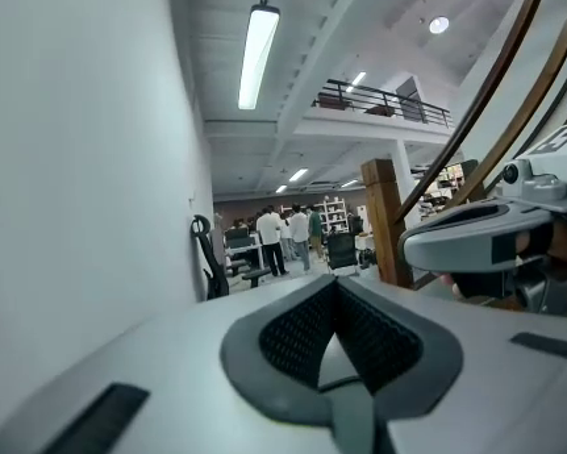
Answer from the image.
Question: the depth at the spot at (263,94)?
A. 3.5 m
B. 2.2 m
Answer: B. 2.2 m

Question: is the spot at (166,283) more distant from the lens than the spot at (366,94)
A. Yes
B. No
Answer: B. No

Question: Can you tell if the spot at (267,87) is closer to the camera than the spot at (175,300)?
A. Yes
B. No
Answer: B. No

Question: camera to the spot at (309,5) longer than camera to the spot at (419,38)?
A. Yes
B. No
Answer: B. No

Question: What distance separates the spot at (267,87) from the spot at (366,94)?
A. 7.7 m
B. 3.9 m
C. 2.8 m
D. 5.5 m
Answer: C. 2.8 m

